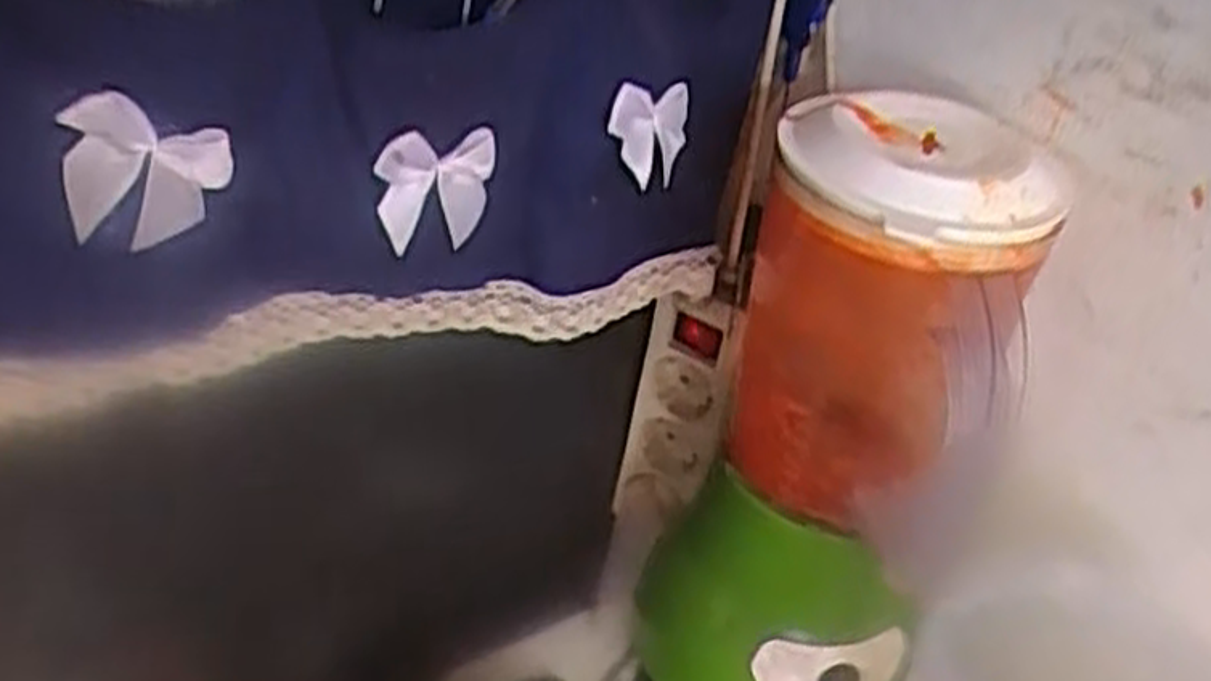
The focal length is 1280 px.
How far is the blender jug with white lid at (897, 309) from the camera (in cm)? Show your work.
Edge pixels: (925, 93), (847, 532)
True size ~ 20.0 cm
Apparent size = sqrt((925 - 847)**2 + (532 - 93)**2) = 446 px
Distance from the camera = focal length * true size / apparent size = 1280 * 20.0 / 446 = 57.4 cm
